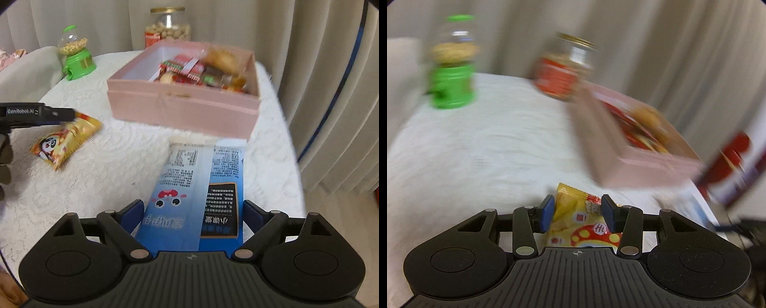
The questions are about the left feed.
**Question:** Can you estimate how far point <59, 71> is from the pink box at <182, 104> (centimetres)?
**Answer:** They're about 42.6 cm apart.

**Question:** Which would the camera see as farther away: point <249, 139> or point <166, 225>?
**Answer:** It would be point <249, 139>.

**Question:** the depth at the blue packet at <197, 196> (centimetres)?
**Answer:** Its depth is about 13.3 cm.

